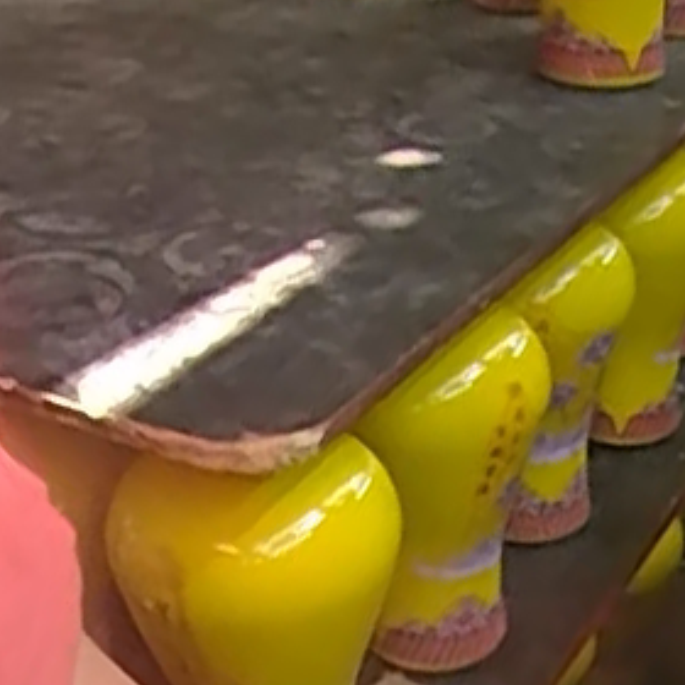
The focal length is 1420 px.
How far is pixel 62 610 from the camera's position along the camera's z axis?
31.3cm

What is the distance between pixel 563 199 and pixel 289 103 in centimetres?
17.6

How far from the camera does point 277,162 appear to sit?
637 mm

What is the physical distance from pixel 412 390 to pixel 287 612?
0.127m

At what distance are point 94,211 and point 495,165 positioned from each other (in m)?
0.174

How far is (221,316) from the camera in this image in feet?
1.634

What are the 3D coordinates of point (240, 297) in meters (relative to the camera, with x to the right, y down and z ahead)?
(-0.036, -0.016, 0.511)

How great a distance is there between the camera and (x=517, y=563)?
73.9cm

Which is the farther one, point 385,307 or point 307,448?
point 385,307

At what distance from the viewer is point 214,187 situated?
60.0cm

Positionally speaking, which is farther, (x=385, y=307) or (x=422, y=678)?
(x=422, y=678)

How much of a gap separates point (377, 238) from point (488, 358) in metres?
0.081

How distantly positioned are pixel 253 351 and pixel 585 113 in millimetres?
276

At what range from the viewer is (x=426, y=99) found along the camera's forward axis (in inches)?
27.52

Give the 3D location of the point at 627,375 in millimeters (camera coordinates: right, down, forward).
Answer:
(165, 19, 816)

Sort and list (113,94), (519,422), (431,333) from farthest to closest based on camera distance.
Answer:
(113,94), (519,422), (431,333)

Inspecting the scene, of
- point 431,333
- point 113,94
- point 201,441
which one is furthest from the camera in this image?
point 113,94

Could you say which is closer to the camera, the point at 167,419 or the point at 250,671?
the point at 167,419

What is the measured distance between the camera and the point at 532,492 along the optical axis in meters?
0.733

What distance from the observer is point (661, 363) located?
81.6 cm

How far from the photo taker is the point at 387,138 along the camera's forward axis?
2.152 feet

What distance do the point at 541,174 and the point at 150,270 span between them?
0.597 feet

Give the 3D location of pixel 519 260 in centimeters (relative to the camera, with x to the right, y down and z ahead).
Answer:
(6.9, -3.2, 54.7)
